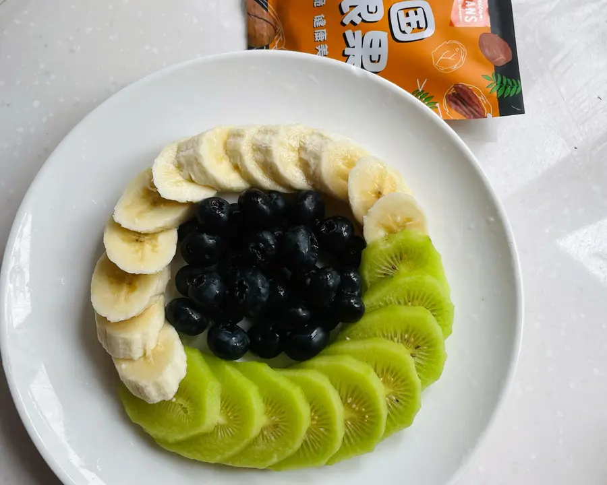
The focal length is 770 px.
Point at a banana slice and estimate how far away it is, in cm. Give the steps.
Pixel: (156, 369)
Edges: (133, 394), (181, 341)
Size in pixels = √((181 − 133)² + (394 − 341)²) = 72 px
True size ≈ 2.7 cm
Depth = focal length × true size ÷ size in pixels = 770 × 2.7 ÷ 72 = 28.9 cm
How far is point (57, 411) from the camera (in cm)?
30.2
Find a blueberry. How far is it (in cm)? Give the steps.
Pixel: (248, 291)
Edges: (243, 267), (253, 317)
Size in pixels = √((253 − 243)² + (317 − 267)²) = 51 px
True size ≈ 2.0 cm
Depth = focal length × true size ÷ size in pixels = 770 × 2.0 ÷ 51 = 30.2 cm
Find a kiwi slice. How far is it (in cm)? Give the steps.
Pixel: (354, 402)
Edges: (340, 355), (367, 452)
Size in pixels = √((367 − 340)² + (452 − 355)²) = 101 px
True size ≈ 3.9 cm
Depth = focal length × true size ÷ size in pixels = 770 × 3.9 ÷ 101 = 29.7 cm
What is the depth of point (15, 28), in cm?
36.1
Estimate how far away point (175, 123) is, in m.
0.34
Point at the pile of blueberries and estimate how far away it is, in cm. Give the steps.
Pixel: (267, 275)
Edges: (175, 284), (359, 264)
Size in pixels = √((359 − 175)² + (284 − 264)²) = 185 px
True size ≈ 7.4 cm
Depth = focal length × true size ÷ size in pixels = 770 × 7.4 ÷ 185 = 30.8 cm
